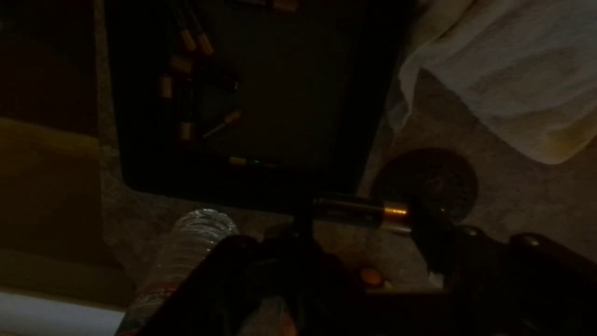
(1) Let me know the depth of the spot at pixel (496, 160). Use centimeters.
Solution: 28.9 centimeters
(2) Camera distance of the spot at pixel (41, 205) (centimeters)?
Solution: 62.8 centimeters
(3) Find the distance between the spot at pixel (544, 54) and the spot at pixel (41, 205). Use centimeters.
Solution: 76.5 centimeters
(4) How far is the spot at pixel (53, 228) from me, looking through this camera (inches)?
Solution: 22.9 inches
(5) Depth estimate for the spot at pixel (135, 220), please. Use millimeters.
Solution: 328 millimeters
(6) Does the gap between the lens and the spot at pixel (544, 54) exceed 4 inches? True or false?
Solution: true
